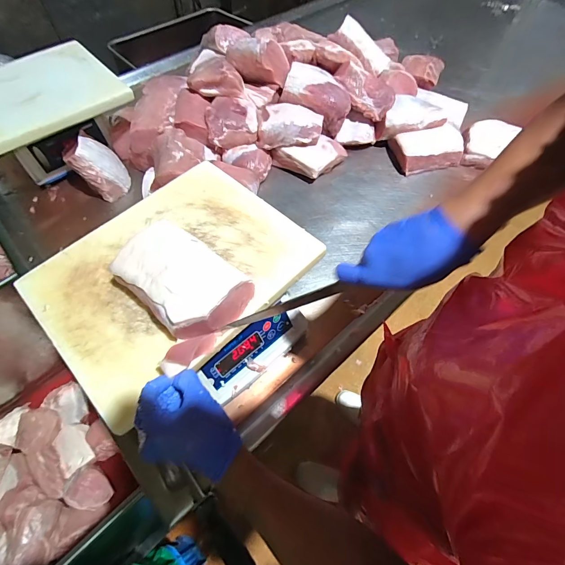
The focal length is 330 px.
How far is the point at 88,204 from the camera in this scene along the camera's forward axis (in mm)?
818

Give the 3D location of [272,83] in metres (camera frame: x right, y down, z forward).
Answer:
(-0.027, -0.533, 0.877)

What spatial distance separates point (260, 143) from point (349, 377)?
104.5cm

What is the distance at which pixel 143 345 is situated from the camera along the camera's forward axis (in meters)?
0.440

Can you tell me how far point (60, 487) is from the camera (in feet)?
3.301

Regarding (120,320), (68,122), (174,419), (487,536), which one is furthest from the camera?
(68,122)

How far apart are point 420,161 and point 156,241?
2.301ft

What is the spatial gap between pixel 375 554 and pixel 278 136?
2.638 feet

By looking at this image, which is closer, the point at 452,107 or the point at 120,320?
the point at 120,320

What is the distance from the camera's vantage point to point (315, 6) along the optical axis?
145.3cm

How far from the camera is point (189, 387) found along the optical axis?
1.207 feet

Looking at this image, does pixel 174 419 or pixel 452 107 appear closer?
pixel 174 419

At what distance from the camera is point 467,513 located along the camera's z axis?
0.172m

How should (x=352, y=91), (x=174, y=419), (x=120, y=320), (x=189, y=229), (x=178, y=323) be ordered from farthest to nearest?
(x=352, y=91), (x=189, y=229), (x=120, y=320), (x=178, y=323), (x=174, y=419)

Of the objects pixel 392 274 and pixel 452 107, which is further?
pixel 452 107

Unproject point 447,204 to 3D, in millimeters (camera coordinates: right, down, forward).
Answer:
(162, -76, 320)

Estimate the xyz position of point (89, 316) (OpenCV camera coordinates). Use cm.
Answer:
(-27.4, 4.8, 46.5)

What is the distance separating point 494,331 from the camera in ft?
0.686

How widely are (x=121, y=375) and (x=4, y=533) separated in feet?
3.120

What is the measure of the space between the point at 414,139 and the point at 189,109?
58.9 cm

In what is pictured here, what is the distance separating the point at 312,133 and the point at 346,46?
0.309m

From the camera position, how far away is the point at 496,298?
230 mm

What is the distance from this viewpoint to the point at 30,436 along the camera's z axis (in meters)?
1.090
